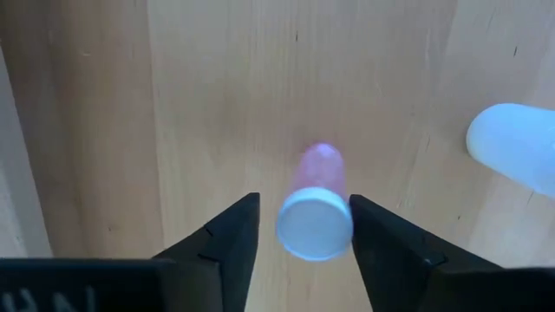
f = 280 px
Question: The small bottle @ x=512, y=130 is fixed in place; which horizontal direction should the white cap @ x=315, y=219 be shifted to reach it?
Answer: Right

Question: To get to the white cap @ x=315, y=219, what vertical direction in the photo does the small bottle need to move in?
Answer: Down

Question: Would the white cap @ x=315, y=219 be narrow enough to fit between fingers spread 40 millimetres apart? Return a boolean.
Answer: True

